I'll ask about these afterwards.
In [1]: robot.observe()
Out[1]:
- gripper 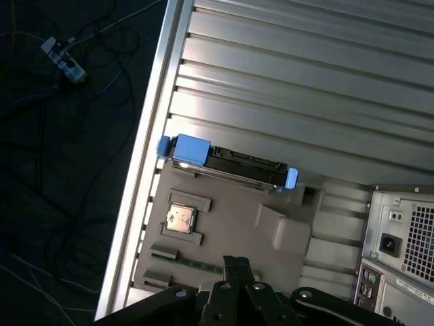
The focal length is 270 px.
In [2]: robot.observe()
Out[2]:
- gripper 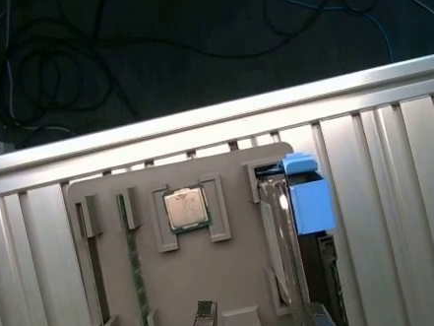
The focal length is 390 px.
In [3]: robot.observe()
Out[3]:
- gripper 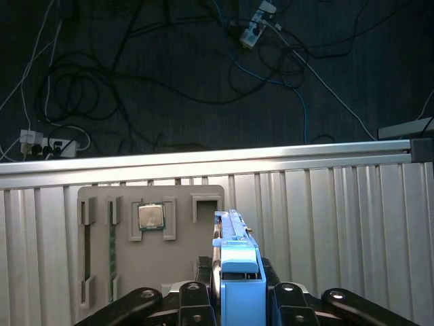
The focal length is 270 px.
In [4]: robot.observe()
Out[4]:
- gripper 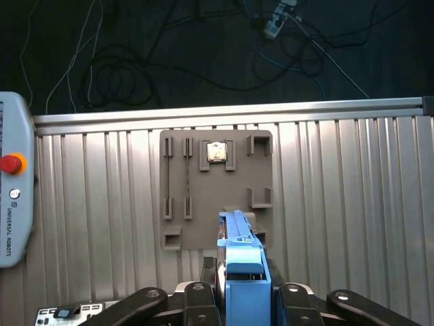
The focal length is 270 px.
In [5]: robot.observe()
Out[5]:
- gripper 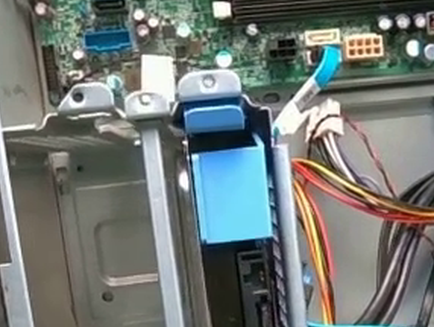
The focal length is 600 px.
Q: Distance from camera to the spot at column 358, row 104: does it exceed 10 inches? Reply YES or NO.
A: YES
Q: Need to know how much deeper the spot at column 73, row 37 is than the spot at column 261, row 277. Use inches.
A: about 5.4 inches
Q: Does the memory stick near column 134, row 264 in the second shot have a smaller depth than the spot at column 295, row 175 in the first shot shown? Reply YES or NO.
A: NO
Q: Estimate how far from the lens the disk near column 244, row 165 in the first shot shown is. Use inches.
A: about 8.6 inches
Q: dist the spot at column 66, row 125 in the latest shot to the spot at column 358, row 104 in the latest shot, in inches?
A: about 7.4 inches
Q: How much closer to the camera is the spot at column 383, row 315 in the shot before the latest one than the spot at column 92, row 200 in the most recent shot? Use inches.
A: 9.2 inches
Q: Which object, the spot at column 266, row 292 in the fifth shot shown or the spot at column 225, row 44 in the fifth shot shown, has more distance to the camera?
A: the spot at column 225, row 44 in the fifth shot shown
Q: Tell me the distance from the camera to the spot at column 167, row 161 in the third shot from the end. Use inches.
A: about 15.7 inches
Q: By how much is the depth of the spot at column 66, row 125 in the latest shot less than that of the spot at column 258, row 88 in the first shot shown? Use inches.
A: 7.5 inches
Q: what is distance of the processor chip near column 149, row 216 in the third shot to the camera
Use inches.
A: about 14.7 inches
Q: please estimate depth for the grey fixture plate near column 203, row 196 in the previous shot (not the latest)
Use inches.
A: about 19.3 inches
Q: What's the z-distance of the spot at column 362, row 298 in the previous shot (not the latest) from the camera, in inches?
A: about 4.1 inches
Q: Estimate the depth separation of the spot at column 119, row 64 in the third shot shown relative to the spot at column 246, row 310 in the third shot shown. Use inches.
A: about 42.9 inches
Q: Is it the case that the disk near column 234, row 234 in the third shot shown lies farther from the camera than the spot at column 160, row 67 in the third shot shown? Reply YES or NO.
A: NO
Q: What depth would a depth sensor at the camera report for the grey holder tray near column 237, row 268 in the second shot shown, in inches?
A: about 13.7 inches
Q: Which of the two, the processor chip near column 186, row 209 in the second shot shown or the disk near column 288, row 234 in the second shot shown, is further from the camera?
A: the processor chip
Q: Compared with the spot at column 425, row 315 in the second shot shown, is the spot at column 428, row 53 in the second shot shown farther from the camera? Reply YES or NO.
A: YES
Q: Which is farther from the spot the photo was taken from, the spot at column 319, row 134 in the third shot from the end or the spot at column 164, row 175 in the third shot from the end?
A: the spot at column 319, row 134 in the third shot from the end
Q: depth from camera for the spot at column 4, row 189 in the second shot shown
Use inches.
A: about 14.4 inches
